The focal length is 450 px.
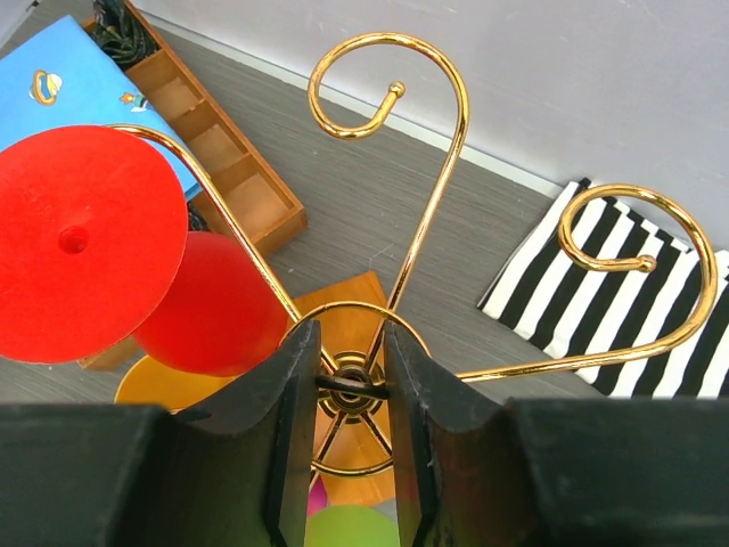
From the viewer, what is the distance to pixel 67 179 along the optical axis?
0.14 metres

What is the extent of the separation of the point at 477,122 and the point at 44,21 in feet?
1.87

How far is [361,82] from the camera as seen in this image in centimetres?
52.9

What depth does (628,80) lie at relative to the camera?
1.233 feet

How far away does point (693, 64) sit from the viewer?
0.34 meters

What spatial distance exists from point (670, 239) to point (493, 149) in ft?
0.73

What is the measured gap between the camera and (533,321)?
467 mm

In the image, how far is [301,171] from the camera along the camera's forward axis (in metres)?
0.52

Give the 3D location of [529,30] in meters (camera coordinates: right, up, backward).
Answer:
(0.145, 0.210, -0.375)

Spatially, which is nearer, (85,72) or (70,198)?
(70,198)

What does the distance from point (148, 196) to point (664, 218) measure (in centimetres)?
55.5

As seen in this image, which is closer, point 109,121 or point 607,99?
point 607,99

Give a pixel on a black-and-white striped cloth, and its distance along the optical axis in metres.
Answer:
[639,296], 0.478 metres

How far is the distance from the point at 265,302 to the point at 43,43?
18.35 inches

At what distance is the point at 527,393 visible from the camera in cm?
45.9

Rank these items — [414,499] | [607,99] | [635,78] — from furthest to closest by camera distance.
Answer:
1. [607,99]
2. [635,78]
3. [414,499]

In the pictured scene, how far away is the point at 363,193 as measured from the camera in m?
0.51

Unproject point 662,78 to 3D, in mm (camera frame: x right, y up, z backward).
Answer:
(248, 163, -360)
